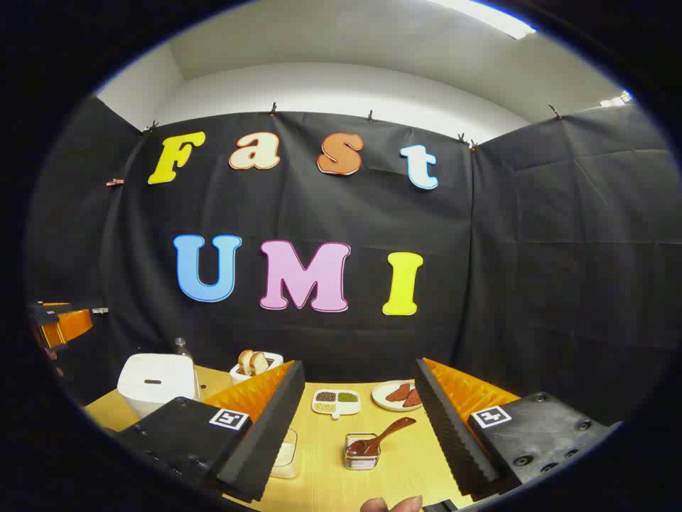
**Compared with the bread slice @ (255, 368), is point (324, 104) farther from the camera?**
Yes.

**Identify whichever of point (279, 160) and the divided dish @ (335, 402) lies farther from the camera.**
Looks like point (279, 160).

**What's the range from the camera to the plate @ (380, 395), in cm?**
Depth: 66 cm.

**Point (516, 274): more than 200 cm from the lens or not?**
No.

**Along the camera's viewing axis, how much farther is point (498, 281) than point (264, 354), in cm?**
Something like 14 cm.

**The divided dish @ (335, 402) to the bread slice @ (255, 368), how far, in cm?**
My estimate is 30 cm.

